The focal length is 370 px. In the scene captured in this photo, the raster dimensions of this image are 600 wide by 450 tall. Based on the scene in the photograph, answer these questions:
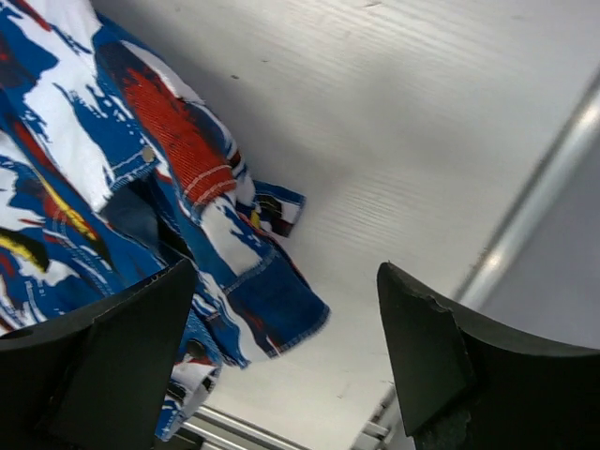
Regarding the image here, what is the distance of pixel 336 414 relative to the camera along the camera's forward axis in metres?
0.334

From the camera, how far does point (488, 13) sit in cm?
19.4

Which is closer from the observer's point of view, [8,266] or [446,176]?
[446,176]

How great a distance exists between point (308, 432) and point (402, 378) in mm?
280

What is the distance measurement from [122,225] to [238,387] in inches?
8.25

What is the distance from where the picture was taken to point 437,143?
22.5cm

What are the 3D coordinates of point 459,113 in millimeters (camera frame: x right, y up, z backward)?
(94, 69, -216)

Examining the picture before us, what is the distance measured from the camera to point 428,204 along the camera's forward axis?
0.241 meters

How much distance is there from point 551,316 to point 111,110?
29.5 centimetres

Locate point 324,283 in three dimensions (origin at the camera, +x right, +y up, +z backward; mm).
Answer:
(19, -40, -281)

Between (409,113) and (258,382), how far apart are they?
26.1cm

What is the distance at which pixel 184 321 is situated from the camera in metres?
0.137

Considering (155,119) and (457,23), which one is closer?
(155,119)

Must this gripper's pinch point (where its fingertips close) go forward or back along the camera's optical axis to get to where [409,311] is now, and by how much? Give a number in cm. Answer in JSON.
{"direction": "back", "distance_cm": 4.2}

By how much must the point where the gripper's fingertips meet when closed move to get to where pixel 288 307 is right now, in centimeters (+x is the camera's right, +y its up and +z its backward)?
(0.1, -1.7, -1.1)

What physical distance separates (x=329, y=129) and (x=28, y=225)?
0.843 feet

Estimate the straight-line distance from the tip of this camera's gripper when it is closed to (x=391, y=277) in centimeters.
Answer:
4.4

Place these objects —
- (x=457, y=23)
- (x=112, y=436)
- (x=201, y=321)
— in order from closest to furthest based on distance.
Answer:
(x=112, y=436)
(x=457, y=23)
(x=201, y=321)

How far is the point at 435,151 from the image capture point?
0.227m

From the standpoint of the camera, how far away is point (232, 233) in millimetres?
149

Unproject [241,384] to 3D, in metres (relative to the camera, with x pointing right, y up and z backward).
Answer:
(-0.055, -0.144, -0.342)

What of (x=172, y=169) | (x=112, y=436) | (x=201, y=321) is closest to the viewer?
(x=112, y=436)

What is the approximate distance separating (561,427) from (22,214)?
1.179 ft

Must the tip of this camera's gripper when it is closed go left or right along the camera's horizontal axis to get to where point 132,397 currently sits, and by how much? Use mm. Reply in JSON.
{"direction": "left", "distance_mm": 38}

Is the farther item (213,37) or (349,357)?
(349,357)

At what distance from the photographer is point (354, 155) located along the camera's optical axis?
0.238 m

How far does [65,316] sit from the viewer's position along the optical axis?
0.085 m
